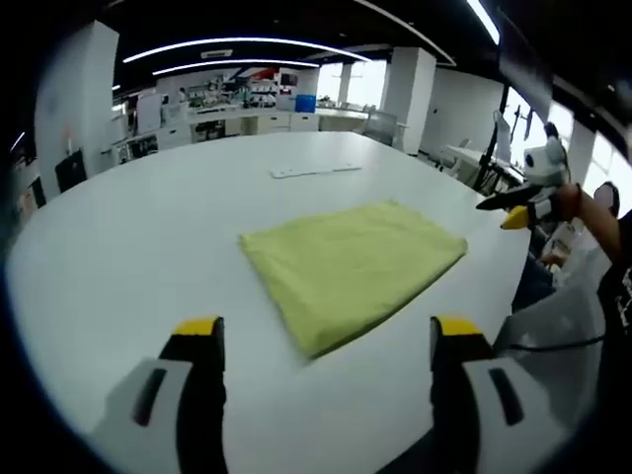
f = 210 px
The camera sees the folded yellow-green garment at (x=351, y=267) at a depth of 0.30 m.
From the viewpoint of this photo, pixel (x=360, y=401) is 0.15 m away.
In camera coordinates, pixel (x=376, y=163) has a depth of 0.75 m.
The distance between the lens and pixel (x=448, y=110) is 3.86 m.
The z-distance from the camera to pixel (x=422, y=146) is 4.86 m.
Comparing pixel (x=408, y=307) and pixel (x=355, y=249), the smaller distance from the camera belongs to pixel (x=408, y=307).
